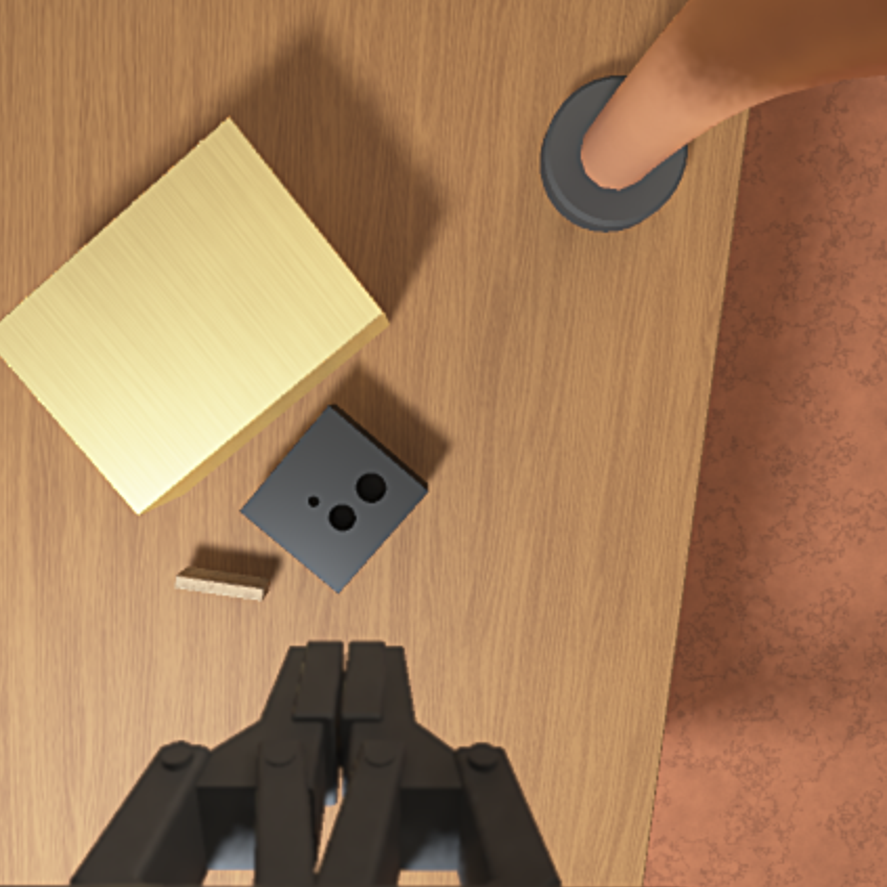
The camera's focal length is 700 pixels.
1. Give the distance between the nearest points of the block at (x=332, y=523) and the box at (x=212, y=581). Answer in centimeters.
3.4
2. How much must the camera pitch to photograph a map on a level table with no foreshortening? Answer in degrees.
5
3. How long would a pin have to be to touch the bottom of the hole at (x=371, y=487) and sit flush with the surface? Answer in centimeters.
3.5
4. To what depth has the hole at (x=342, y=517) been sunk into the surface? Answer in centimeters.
3.1
